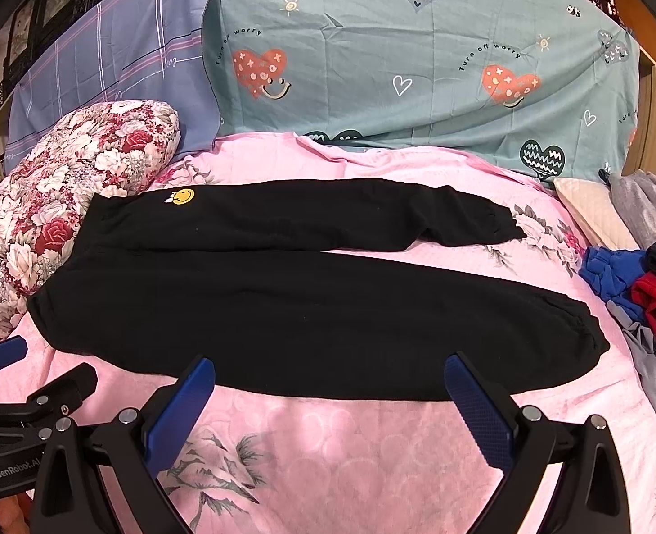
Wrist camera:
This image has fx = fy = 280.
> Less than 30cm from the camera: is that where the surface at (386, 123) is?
No
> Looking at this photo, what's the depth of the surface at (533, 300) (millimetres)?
269mm
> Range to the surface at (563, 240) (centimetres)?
38.8cm
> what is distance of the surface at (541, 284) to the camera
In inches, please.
11.8in
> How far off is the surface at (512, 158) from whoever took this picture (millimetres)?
566mm
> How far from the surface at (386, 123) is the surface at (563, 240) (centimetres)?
44.9cm
